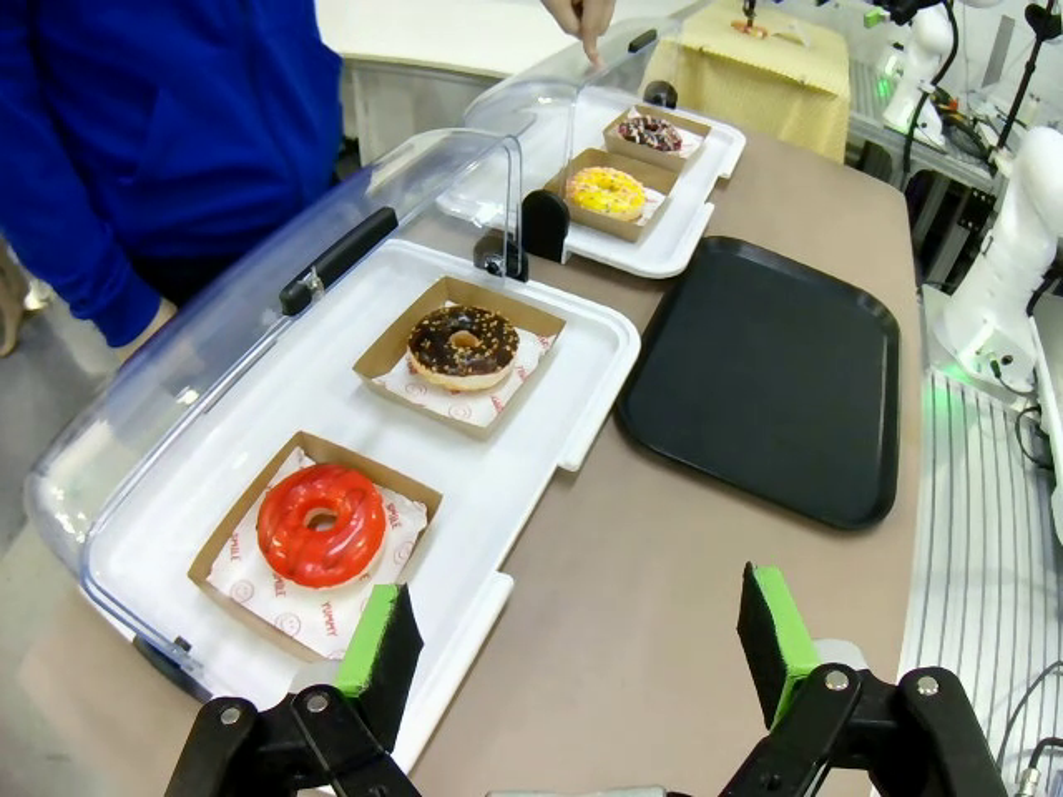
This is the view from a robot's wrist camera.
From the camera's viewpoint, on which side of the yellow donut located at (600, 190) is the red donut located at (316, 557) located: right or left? left
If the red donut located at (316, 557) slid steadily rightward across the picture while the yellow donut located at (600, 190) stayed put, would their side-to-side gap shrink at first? yes
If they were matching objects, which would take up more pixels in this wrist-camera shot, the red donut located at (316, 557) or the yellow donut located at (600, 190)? the red donut
